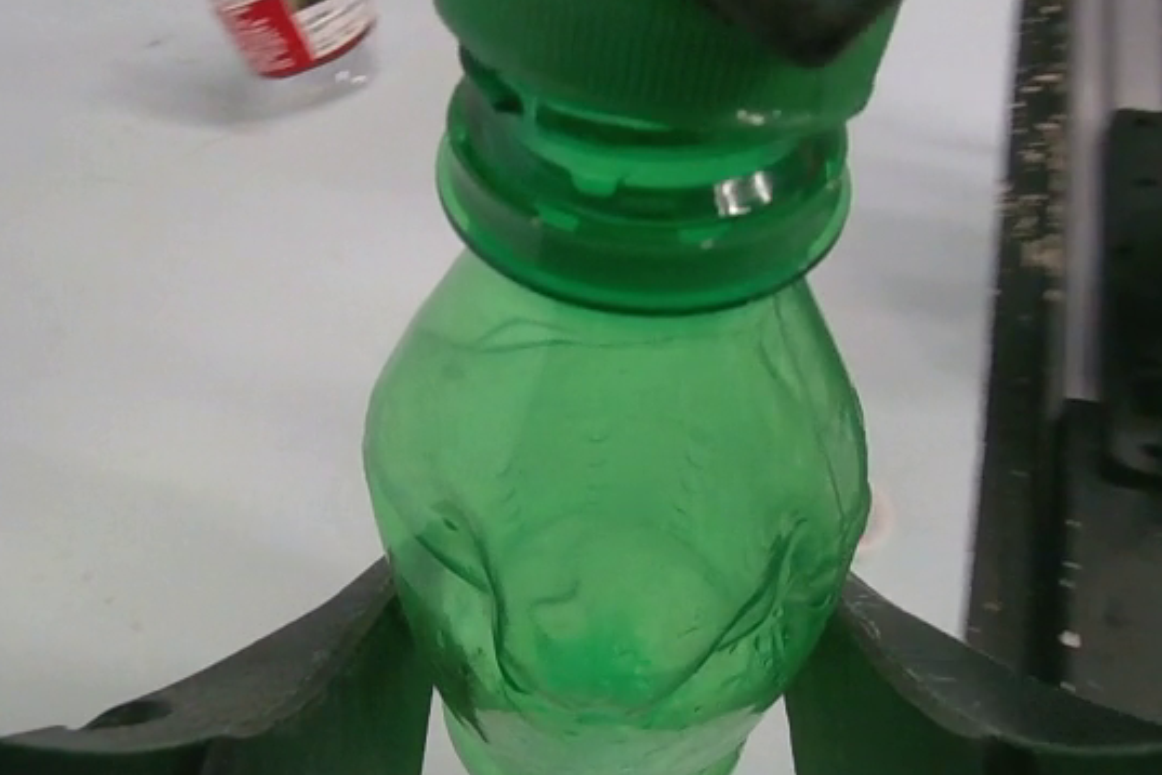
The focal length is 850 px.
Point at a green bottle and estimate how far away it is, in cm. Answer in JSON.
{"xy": [619, 447], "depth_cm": 8.2}
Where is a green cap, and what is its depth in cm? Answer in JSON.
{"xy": [570, 9], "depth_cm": 5.4}
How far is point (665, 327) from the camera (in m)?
0.077
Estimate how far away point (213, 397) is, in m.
0.351
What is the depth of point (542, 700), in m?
0.094
